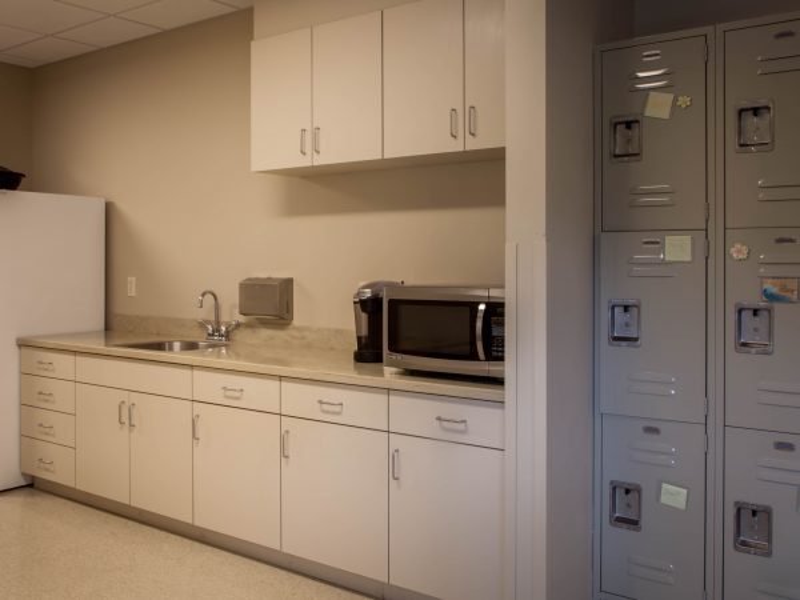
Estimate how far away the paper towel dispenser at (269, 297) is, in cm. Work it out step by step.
Opposite edges: (238, 299), (293, 299)
Real span ≈ 27.9 cm
Span in the image = 293 - 238 = 55 px
Focal length ≈ 790 px
Distance = focal length * real span / span in the image = 790 * 27.9 / 55 = 400.7 cm
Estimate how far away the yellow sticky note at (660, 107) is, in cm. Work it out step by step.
Opposite edges: (661, 92), (656, 118)
Real span ≈ 9.1 cm
Span in the image = sqrt((661 - 656)^2 + (118 - 92)^2) = 26 px
Distance = focal length * real span / span in the image = 790 * 9.1 / 26 = 276.5 cm
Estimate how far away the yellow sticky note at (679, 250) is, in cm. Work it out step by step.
Opposite edges: (664, 248), (691, 248)
Real span ≈ 9.2 cm
Span in the image = 691 - 664 = 27 px
Distance = focal length * real span / span in the image = 790 * 9.2 / 27 = 269.2 cm
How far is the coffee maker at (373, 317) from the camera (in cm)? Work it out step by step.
Opposite edges: (380, 280), (359, 362)
Real span ≈ 34.8 cm
Span in the image = sqrt((380 - 359)^2 + (362 - 280)^2) = 85 px
Distance = focal length * real span / span in the image = 790 * 34.8 / 85 = 323.4 cm
